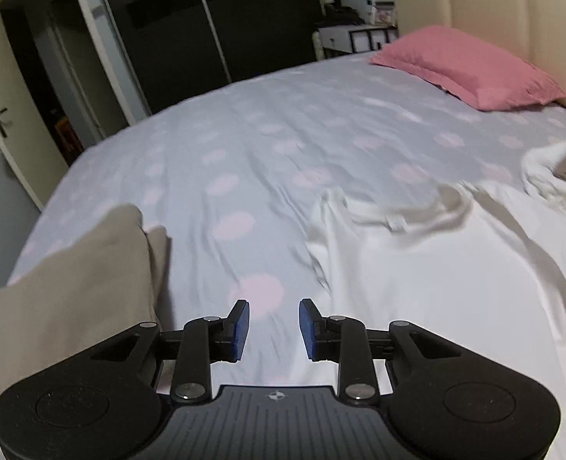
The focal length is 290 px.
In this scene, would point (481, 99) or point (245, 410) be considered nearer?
point (245, 410)

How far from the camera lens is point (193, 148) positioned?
0.76 metres

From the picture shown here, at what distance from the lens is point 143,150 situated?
0.88 m

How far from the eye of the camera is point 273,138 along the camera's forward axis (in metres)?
0.69

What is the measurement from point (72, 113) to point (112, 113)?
21.67 inches

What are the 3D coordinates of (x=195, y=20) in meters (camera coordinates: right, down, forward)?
(-0.629, -1.537, 1.643)

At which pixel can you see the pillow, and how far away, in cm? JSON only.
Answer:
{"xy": [468, 71], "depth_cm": 70.0}

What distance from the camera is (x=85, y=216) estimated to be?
65.2cm

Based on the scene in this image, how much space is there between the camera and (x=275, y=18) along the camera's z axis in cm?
177.6

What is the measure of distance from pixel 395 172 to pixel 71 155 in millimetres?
3516

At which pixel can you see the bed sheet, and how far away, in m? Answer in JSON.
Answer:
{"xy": [258, 141], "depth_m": 0.697}

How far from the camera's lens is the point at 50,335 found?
0.26m

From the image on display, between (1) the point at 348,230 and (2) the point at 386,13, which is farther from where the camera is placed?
(2) the point at 386,13

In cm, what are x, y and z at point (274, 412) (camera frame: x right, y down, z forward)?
(-0.2, 3.9, 5.4)

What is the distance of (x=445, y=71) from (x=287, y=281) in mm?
926

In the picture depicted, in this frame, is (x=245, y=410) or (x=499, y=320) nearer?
(x=245, y=410)

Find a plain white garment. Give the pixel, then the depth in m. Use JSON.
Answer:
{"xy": [448, 273], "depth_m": 0.315}

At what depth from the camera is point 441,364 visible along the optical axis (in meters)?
0.07

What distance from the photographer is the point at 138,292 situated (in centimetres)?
30.6

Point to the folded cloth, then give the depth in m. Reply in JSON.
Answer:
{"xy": [72, 289], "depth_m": 0.310}

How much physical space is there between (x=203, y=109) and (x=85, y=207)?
1.972 ft
